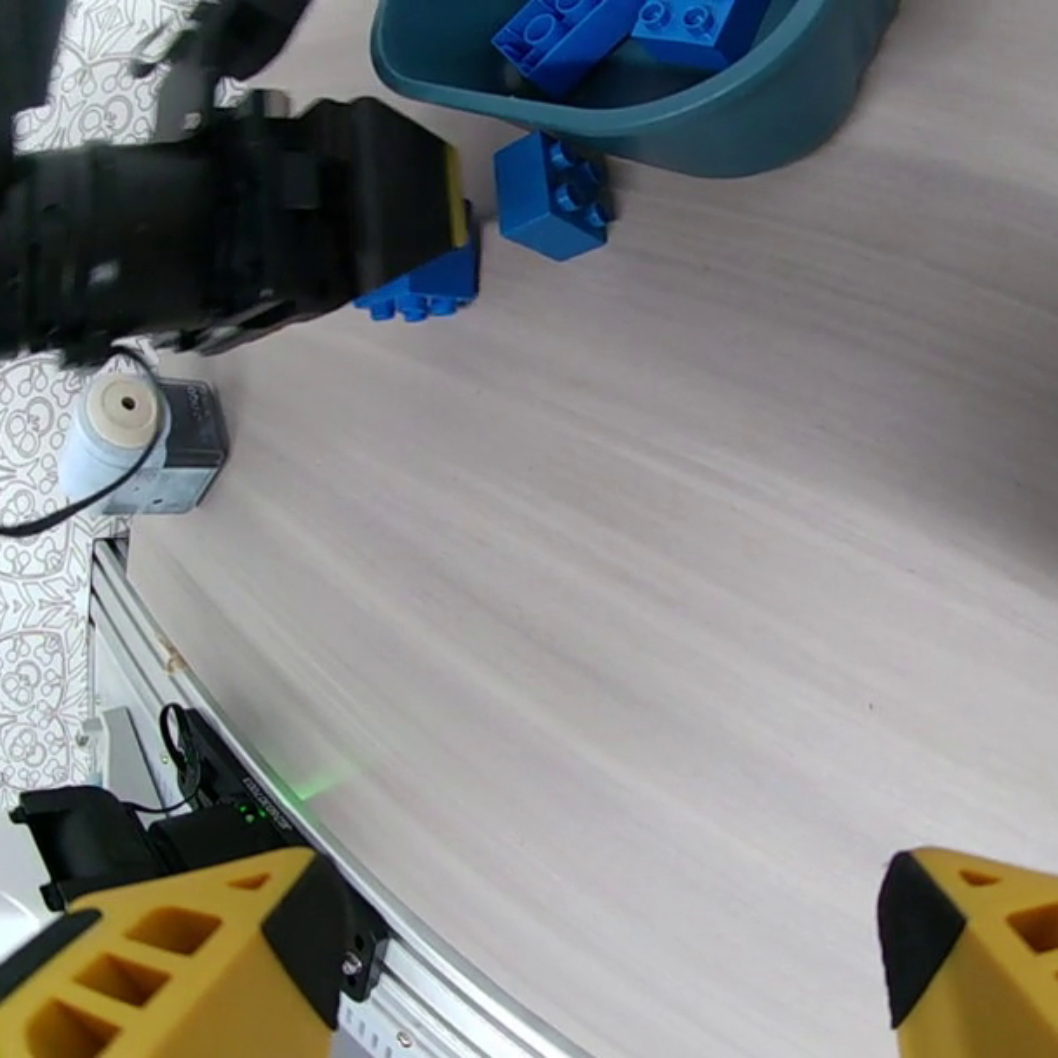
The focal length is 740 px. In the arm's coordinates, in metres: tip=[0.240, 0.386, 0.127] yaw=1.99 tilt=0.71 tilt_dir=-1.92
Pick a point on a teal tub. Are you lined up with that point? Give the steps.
Teal tub: pixel (770, 108)
Going straight down, the gripper lands at: (859, 714)
Gap right in the image ≈ -0.001 m
Gap up in the image ≈ 0.144 m
Image right, in the arm's axes = (cos(yaw), sin(yaw)) = (cos(1.99), sin(1.99)) = (-0.407, 0.913)
Image up, in the arm's axes = (-sin(yaw), cos(yaw)) = (-0.913, -0.407)
Move = gap right × image right + gap up × image up = -0.001 × (-0.407, 0.913) + 0.144 × (-0.913, -0.407) = (-0.131, -0.060) m
Target = tip + move = (0.240, 0.386) + (-0.131, -0.060) = (0.109, 0.326) m
Length of the move = √((-0.131)² + (-0.060)²) = 0.144 m
Lined up (within 0.02 m)? 0.144 ≥ 0.02, so no
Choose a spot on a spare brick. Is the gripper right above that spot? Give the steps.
Spare brick: pixel (550, 194)
Going straight down, the gripper lands at: (859, 714)
Gap right in the image ≈ -0.077 m
Gap up in the image ≈ 0.148 m
Image right, in the arm's axes = (cos(yaw), sin(yaw)) = (cos(1.99), sin(1.99)) = (-0.407, 0.913)
Image up, in the arm's axes = (-sin(yaw), cos(yaw)) = (-0.913, -0.407)
Move = gap right × image right + gap up × image up = -0.077 × (-0.407, 0.913) + 0.148 × (-0.913, -0.407) = (-0.104, -0.131) m
Target = tip + move = (0.240, 0.386) + (-0.104, -0.131) = (0.136, 0.255) m
Length of the move = √((-0.104)² + (-0.131)²) = 0.167 m
Lined up (within 0.02 m)? 0.167 ≥ 0.02, so no
